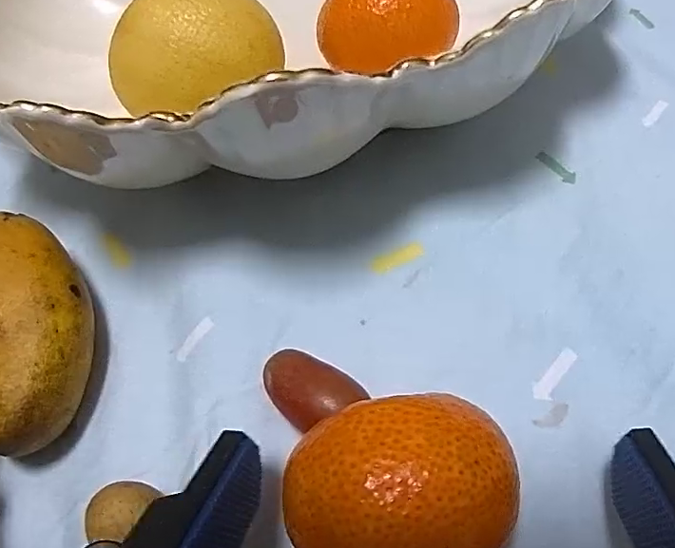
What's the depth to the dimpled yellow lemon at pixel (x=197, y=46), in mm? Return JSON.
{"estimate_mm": 159}

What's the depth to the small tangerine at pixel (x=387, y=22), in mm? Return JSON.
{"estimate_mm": 168}

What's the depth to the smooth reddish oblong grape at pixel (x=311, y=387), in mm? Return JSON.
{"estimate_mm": 133}

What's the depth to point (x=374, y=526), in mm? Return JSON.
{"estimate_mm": 91}

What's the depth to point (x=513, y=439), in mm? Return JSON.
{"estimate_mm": 128}

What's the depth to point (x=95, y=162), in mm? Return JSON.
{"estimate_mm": 148}

